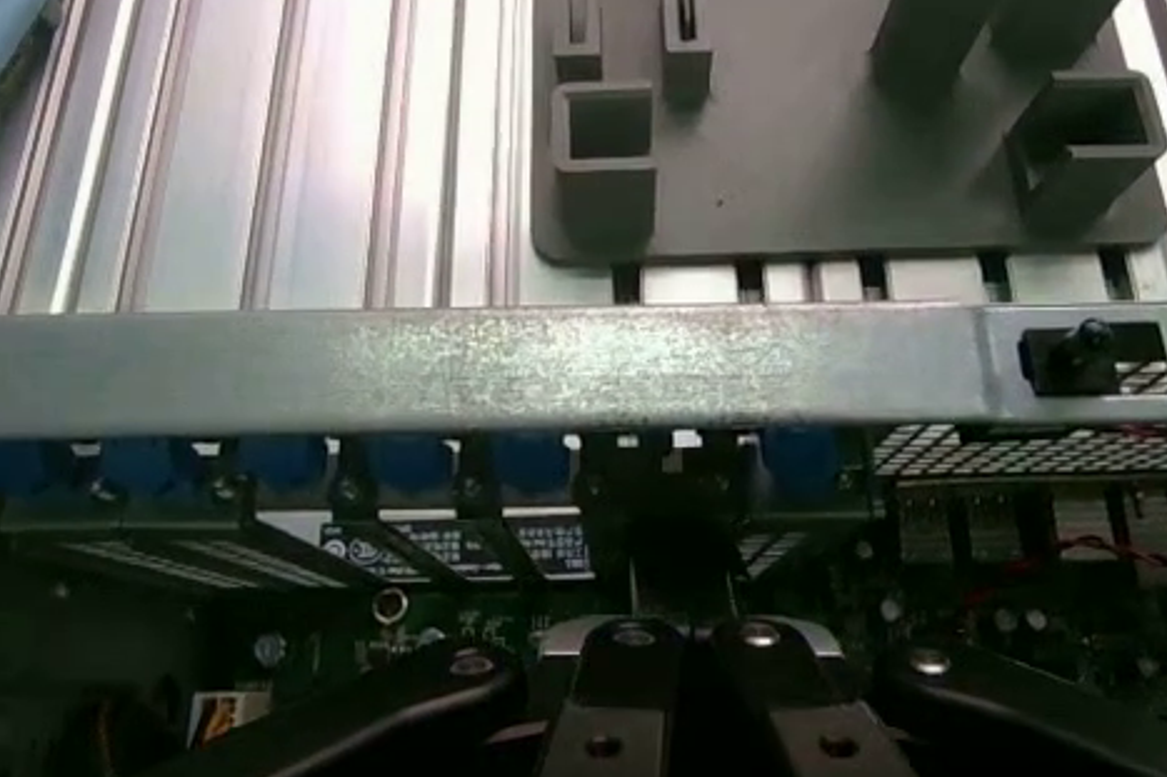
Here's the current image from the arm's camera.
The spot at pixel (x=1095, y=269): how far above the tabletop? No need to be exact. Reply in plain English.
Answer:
It's 0 cm up.
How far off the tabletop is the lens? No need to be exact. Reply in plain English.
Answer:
It's 29 cm up.
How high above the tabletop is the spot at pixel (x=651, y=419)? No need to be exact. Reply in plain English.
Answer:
It's 17 cm up.
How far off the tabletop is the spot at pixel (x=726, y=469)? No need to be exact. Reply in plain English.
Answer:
Its height is 13 cm.
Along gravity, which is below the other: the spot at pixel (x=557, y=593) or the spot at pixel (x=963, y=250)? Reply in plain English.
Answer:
It's the spot at pixel (x=963, y=250).
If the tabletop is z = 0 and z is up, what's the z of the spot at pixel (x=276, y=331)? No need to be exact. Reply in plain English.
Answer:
Its height is 17 cm.
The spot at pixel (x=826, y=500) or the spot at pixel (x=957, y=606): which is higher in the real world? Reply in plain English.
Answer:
The spot at pixel (x=826, y=500) is higher.
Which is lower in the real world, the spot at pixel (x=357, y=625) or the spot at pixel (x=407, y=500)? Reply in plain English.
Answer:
It's the spot at pixel (x=357, y=625).
